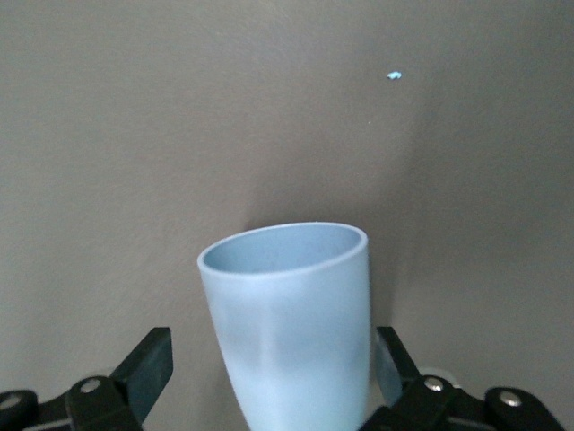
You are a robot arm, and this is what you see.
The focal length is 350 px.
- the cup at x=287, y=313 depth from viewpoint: 13 cm
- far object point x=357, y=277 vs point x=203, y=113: point x=203, y=113
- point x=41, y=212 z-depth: 21 cm
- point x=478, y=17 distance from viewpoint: 19 cm
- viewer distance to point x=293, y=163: 20 cm
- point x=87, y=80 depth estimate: 20 cm
